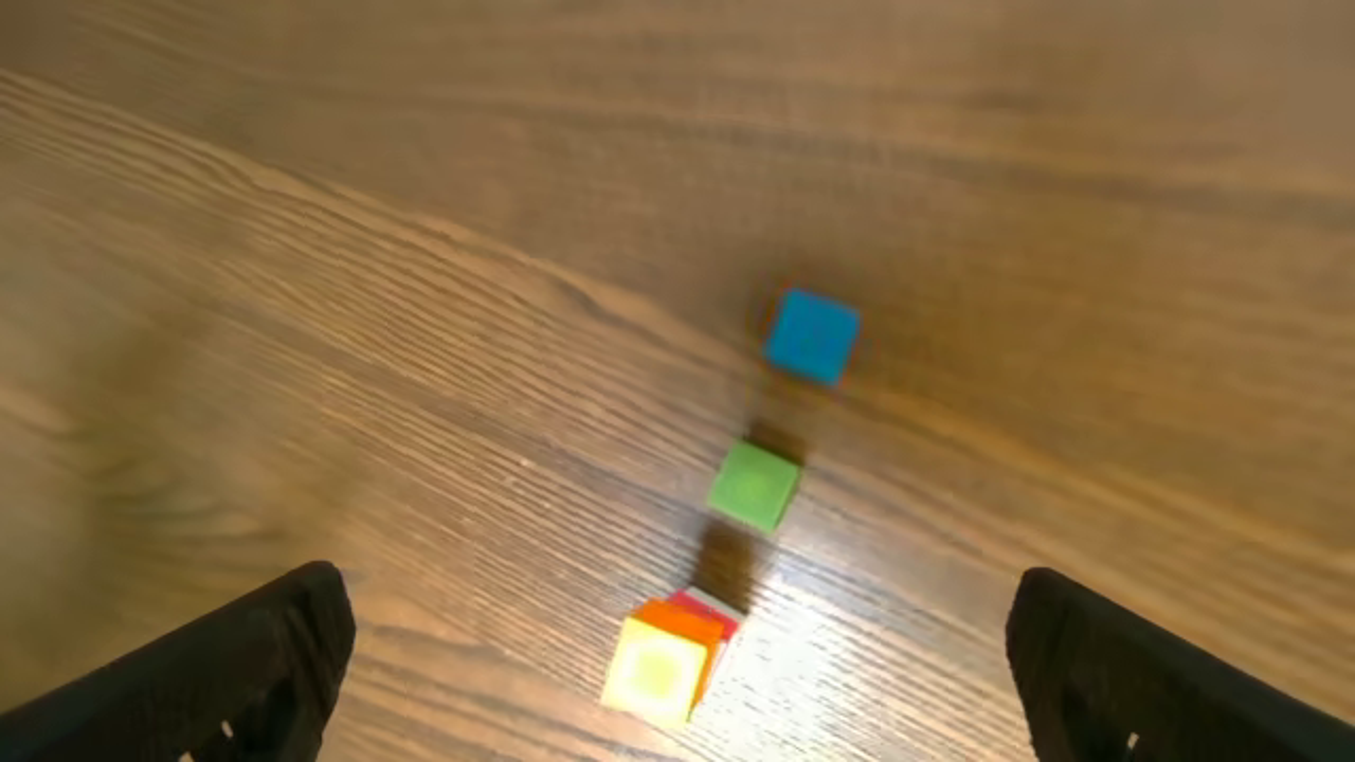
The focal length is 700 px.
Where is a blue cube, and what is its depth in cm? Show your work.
Location: (811, 335)
Opposite edges: (769, 321), (851, 350)
Span in pixels = √((851 - 769)² + (350 - 321)²) = 87 px
Real span ≈ 3.2 cm
Depth = focal length · real span / span in pixels = 700 · 3.2 / 87 = 25.7 cm
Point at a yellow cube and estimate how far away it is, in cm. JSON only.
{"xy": [655, 665], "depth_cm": 20.6}
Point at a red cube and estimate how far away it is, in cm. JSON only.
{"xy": [716, 614], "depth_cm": 24.2}
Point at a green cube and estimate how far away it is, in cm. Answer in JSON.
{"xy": [754, 485], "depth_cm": 25.1}
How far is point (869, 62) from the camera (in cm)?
28.5
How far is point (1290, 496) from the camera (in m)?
0.238
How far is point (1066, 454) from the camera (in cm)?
25.5
